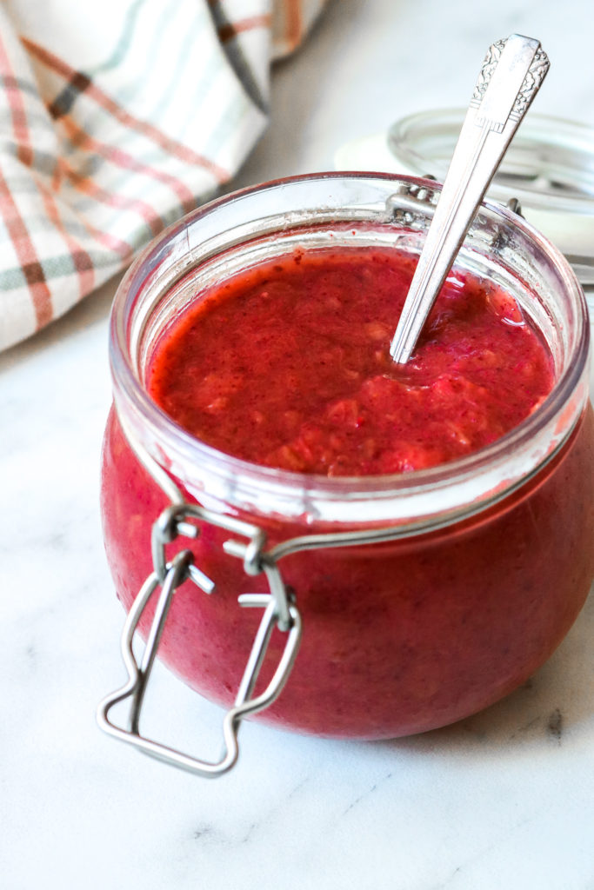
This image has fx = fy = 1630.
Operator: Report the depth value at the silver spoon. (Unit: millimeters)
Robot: 327 mm
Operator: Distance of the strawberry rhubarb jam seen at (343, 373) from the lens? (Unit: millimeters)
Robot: 339 mm
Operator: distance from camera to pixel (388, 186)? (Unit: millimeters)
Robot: 361 mm
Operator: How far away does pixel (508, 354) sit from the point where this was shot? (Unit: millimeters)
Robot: 347 mm
